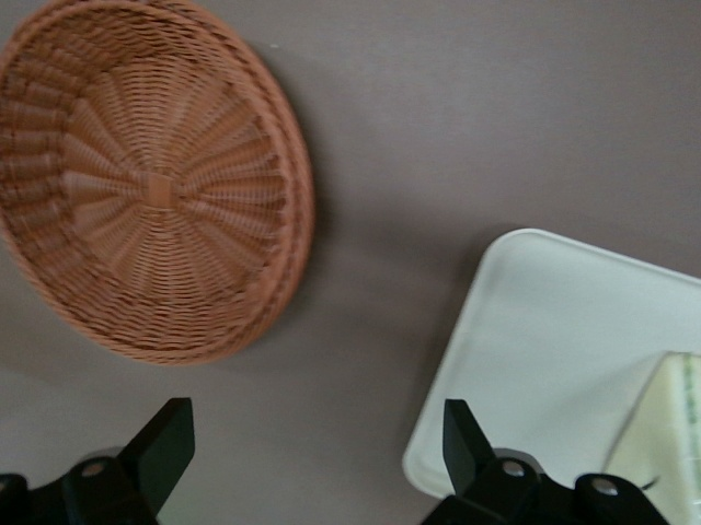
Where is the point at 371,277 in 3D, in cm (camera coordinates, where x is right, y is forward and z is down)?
(1.6, 36.6, 0.8)

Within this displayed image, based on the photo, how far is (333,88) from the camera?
0.332 metres

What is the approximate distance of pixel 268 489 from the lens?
0.453m

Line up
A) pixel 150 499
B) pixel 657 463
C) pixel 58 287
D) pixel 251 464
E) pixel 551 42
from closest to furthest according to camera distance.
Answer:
pixel 150 499 → pixel 551 42 → pixel 657 463 → pixel 58 287 → pixel 251 464

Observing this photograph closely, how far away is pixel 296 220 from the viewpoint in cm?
31.1

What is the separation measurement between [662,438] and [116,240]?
1.597 ft

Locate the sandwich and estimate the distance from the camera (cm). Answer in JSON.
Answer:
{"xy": [668, 427], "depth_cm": 31.3}

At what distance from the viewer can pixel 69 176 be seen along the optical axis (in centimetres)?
39.1

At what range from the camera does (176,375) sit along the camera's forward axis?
1.435 feet

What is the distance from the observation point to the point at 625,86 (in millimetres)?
294

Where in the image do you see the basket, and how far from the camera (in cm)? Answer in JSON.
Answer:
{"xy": [153, 187], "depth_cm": 37.4}

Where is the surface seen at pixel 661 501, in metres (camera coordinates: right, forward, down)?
(0.226, 0.311, 0.171)

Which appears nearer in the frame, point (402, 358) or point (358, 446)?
point (402, 358)

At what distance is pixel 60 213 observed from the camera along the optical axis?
39.8cm

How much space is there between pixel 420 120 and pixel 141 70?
9.16 inches

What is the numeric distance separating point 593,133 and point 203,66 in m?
0.300

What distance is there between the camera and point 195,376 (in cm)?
43.3

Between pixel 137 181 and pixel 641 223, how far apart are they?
1.354ft

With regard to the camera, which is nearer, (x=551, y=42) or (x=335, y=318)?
(x=551, y=42)
